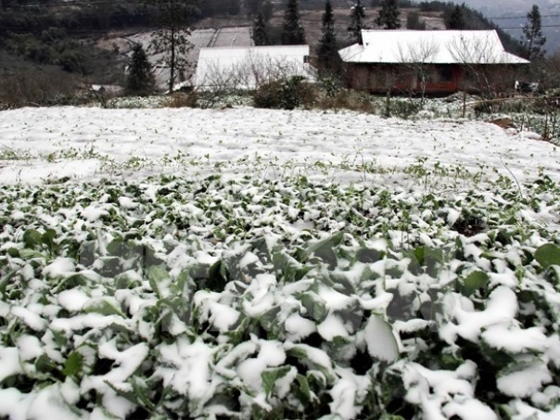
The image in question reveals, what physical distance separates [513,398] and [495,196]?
3229mm

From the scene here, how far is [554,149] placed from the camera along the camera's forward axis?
25.7 ft

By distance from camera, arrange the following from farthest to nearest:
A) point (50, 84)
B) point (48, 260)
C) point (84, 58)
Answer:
point (84, 58) → point (50, 84) → point (48, 260)

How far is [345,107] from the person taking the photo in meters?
14.7

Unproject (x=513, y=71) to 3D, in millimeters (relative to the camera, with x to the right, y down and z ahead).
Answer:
(12072, -7159, 22573)

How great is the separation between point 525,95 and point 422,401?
62.2 feet

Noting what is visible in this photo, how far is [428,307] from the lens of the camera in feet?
4.72

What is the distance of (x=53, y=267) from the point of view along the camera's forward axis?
68.8 inches

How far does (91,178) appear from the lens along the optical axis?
5442mm

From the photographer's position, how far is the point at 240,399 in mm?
1166

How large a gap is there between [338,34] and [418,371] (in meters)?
67.7

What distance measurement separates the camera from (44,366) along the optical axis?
4.22ft

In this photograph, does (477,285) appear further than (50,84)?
No

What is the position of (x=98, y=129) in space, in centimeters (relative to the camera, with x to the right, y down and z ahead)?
(-416, -185, 974)

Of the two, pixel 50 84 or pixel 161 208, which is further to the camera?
pixel 50 84

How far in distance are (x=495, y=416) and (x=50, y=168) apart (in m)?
6.36

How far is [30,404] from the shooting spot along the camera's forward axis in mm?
1142

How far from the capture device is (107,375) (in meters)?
1.21

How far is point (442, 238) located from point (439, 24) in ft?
246

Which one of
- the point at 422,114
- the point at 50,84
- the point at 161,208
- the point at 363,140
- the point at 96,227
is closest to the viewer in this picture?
the point at 96,227

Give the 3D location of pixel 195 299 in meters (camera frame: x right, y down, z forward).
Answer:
(-0.30, 0.31, 1.49)

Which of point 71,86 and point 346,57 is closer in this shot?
point 71,86

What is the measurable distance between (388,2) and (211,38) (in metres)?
23.7
